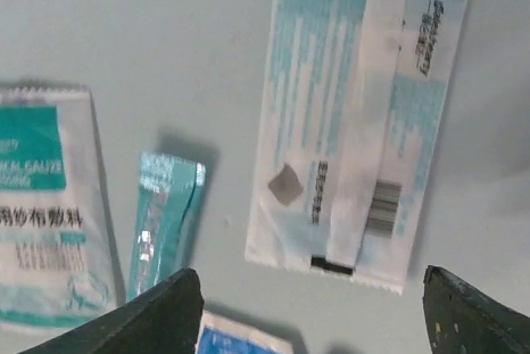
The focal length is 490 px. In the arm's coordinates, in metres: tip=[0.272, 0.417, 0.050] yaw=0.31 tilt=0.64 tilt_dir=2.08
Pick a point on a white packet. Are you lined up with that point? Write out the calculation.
White packet: at (23, 128)
Spot straight below the gripper: (324, 245)
Error right in the picture ≈ -0.113 m
Error up in the picture ≈ 0.043 m
Picture right, in the arm's axes = (cos(yaw), sin(yaw)) = (cos(0.31), sin(0.31)) = (0.952, 0.305)
Picture up, in the arm's axes = (-sin(yaw), cos(yaw)) = (-0.305, 0.952)
Move = error right × picture right + error up × picture up = -0.113 × (0.952, 0.305) + 0.043 × (-0.305, 0.952) = (-0.121, 0.006) m
New position = tip + move = (0.272, 0.417) + (-0.121, 0.006) = (0.151, 0.423) m
Length of the move = √((-0.121)² + 0.006²) = 0.121 m
Lined up (within 0.02 m)? 0.121 ≥ 0.02, so no
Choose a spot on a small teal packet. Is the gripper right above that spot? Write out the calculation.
Small teal packet: at (170, 175)
Spot straight below the gripper: (324, 245)
Error right in the picture ≈ -0.056 m
Error up in the picture ≈ 0.025 m
Picture right, in the arm's axes = (cos(yaw), sin(yaw)) = (cos(0.31), sin(0.31)) = (0.952, 0.305)
Picture up, in the arm's axes = (-sin(yaw), cos(yaw)) = (-0.305, 0.952)
Move = error right × picture right + error up × picture up = -0.056 × (0.952, 0.305) + 0.025 × (-0.305, 0.952) = (-0.061, 0.007) m
New position = tip + move = (0.272, 0.417) + (-0.061, 0.007) = (0.211, 0.424) m
Length of the move = √((-0.061)² + 0.007²) = 0.061 m
Lined up (within 0.02 m)? 0.061 ≥ 0.02, so no
